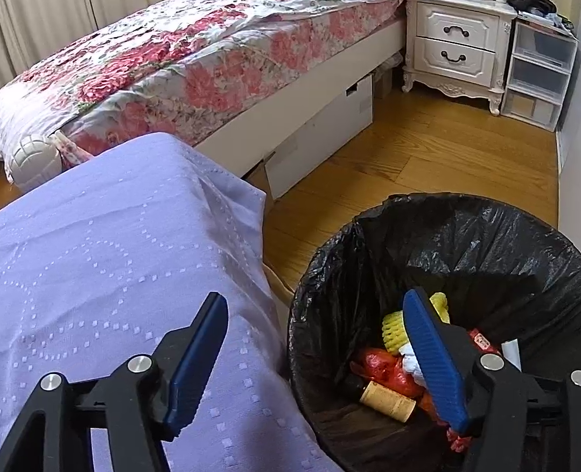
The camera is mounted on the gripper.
1. What is the depth value of the spot at 132,335, in inches? Return JSON.
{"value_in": 6.0}
2. what is distance of the spot at 426,311 to the camera
Answer in inches. Return JSON.
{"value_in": 4.0}
3. What's the camera-distance offset of the spot at 552,331 beyond the spot at 262,418, in inches? Return JSON.
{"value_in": 4.1}
4. At what distance from the camera does the spot at 255,159 appear, in inches? Return JSON.
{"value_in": 35.5}
5. how far is it the spot at 426,311 to the spot at 256,454
Answer in inches. Return JSON.
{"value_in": 3.4}
